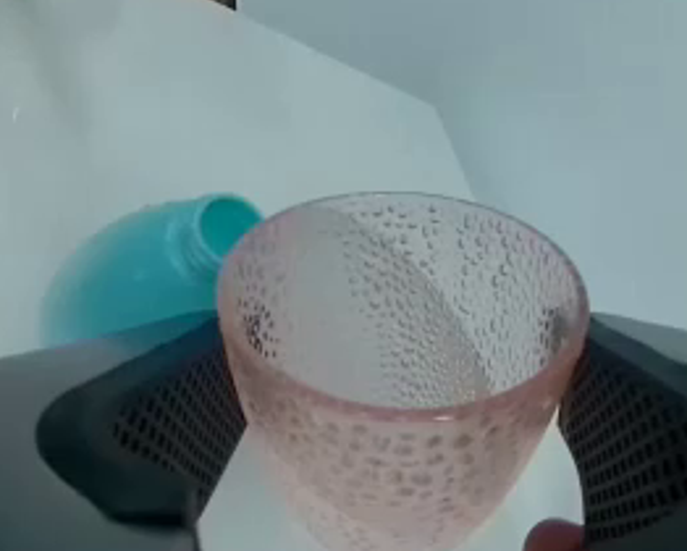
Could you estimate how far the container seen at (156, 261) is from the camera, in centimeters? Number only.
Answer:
12.2
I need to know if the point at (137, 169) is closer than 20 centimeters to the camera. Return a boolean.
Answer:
False
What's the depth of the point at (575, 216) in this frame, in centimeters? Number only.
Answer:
50.5
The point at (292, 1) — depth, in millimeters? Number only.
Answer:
1088
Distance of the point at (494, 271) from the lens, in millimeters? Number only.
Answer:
102
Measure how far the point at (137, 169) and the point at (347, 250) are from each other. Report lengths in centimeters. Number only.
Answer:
21.0
